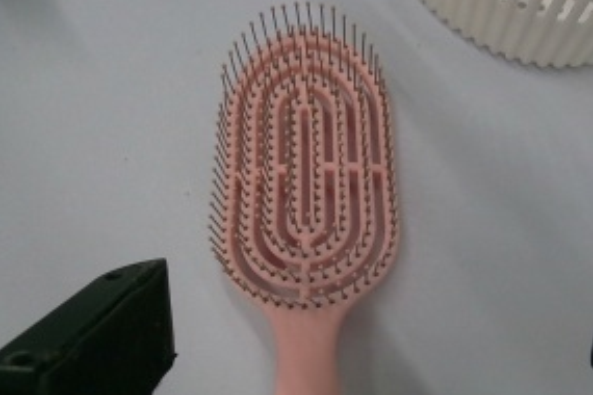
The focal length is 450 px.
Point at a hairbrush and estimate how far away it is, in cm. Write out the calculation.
Position in the image: (306, 233)
Opposite edges: (213, 247), (396, 247)
Size in pixels = 396 - 213 = 183 px
Real size ≈ 7.3 cm
Distance = focal length · real size / size in pixels = 450 · 7.3 / 183 = 18.0 cm
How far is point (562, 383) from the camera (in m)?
0.165
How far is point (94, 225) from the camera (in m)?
0.192
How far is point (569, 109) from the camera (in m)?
0.198
